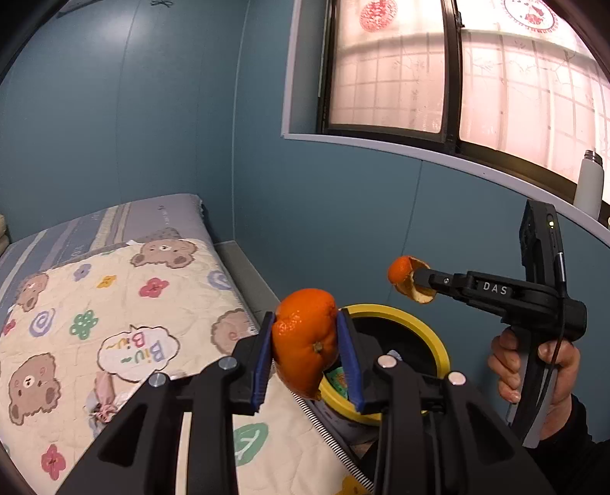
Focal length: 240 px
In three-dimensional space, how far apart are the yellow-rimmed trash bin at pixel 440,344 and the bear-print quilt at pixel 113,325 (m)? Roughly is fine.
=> About 0.71 m.
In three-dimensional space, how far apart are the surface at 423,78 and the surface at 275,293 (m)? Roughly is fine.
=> About 1.27 m.
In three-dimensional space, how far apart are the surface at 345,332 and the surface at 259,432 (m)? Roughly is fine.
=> About 0.28 m.
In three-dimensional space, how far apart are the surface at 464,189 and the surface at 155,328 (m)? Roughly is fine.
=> About 0.70 m.
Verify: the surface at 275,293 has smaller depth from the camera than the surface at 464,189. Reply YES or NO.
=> NO.
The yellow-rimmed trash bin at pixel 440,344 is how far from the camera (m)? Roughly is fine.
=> About 0.39 m.
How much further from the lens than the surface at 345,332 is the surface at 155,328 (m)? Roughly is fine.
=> About 0.31 m.
